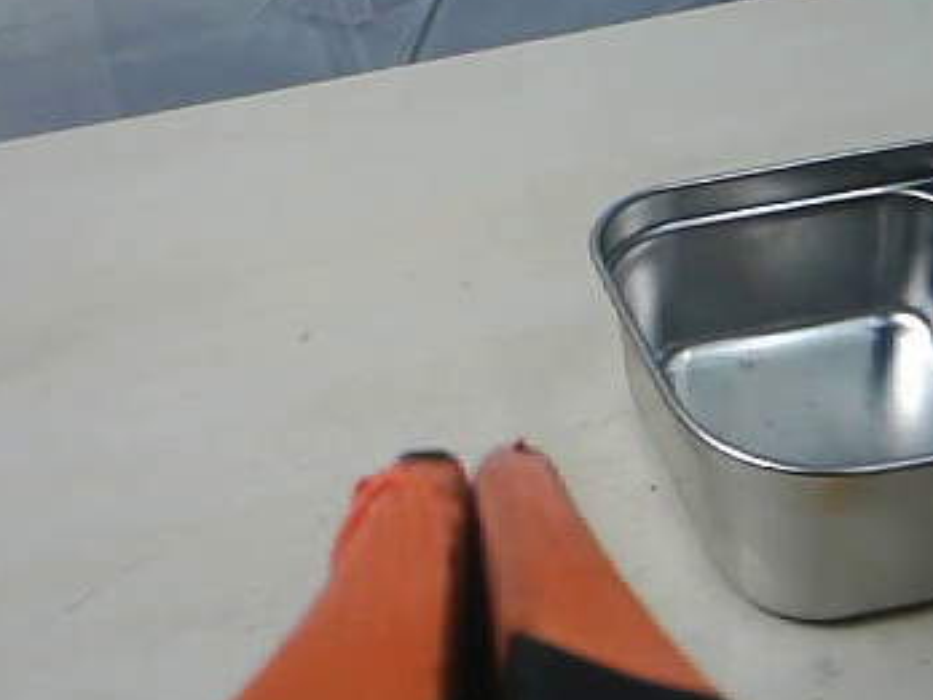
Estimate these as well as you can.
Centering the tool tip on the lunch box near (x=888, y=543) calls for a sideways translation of 10.5 cm right.
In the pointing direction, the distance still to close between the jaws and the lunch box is 17.4 cm.
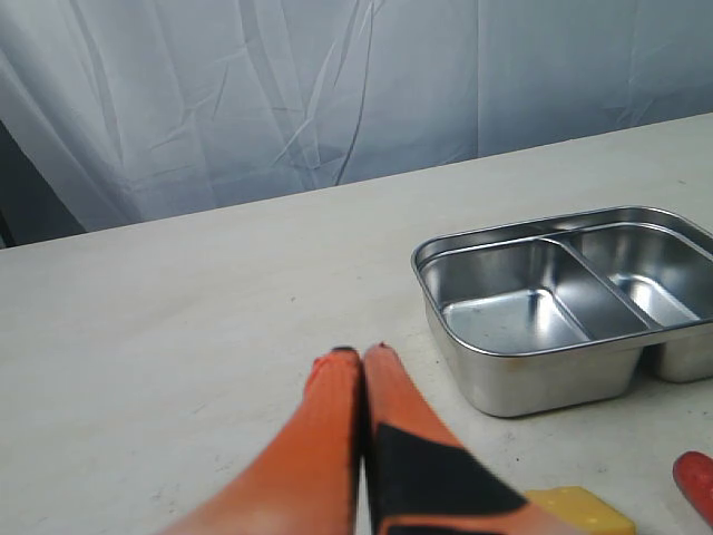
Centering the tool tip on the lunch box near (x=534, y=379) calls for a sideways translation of 10.3 cm right.
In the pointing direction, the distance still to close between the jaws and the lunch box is 17.3 cm.
